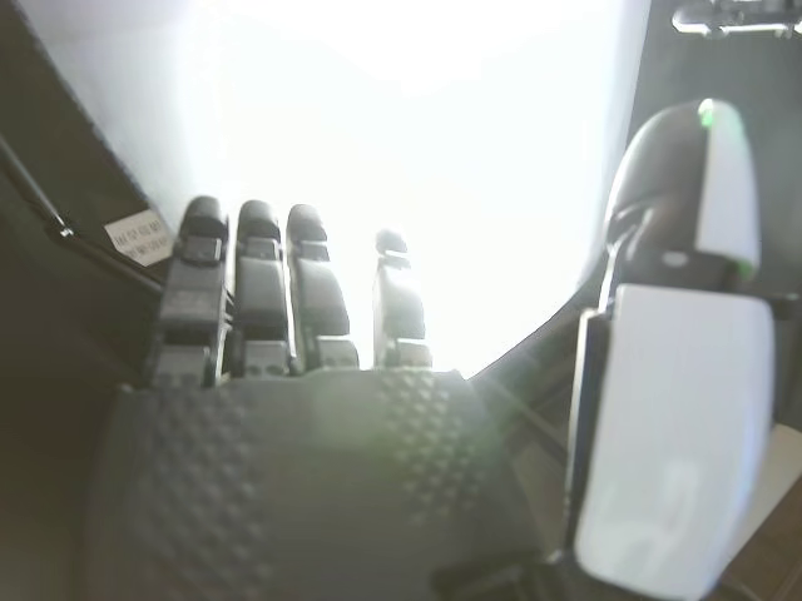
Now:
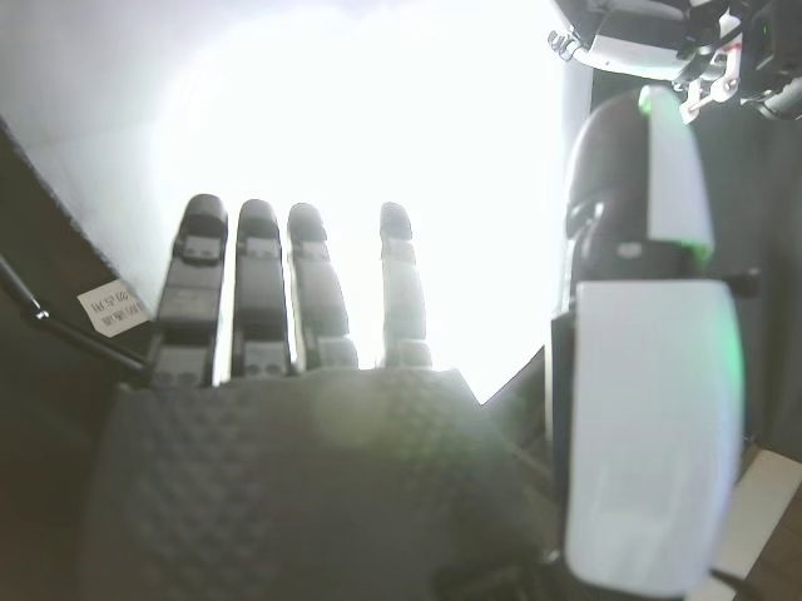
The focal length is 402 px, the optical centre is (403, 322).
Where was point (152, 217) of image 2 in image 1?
[176, 130]
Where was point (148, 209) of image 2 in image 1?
[172, 121]
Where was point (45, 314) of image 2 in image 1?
[70, 233]
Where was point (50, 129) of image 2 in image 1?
[71, 24]
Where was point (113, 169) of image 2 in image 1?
[136, 74]
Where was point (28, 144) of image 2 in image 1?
[48, 39]
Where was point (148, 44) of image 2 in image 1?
out of view
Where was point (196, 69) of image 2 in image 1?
out of view
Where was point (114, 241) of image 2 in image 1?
[137, 153]
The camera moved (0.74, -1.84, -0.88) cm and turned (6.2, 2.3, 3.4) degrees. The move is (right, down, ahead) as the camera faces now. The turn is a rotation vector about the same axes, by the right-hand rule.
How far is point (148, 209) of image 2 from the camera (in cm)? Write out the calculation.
In image 1: (172, 121)
Lens distortion: too large to triangulate
Depth ≈ 28.9 cm
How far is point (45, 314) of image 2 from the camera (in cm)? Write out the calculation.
In image 1: (70, 233)
Lens distortion: too large to triangulate
Depth ≈ 33.2 cm
